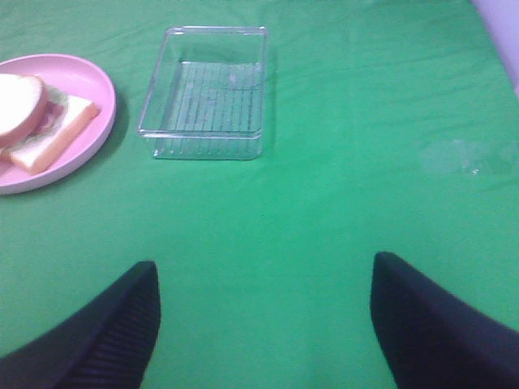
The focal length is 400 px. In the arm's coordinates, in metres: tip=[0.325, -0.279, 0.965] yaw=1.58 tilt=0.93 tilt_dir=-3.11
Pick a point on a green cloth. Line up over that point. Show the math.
Green cloth: pixel (392, 151)
Where the gripper would land: (258, 380)
Gap right in the picture ≈ 0.153 m
Gap up in the picture ≈ 0.235 m
Picture right, in the arm's axes = (cos(yaw), sin(yaw)) = (cos(1.58), sin(1.58)) = (-0.009, 1.000)
Picture up, in the arm's axes = (-sin(yaw), cos(yaw)) = (-1.000, -0.009)
Move = gap right × picture right + gap up × picture up = 0.153 × (-0.009, 1.000) + 0.235 × (-1.000, -0.009) = (-0.236, 0.151) m
Target = tip + move = (0.325, -0.279) + (-0.236, 0.151) = (0.089, -0.128) m
Distance to move = √((-0.236)² + 0.151²) = 0.280 m
Lined up to begin with (within 0.02 m)? 0.280 ≥ 0.02, so no
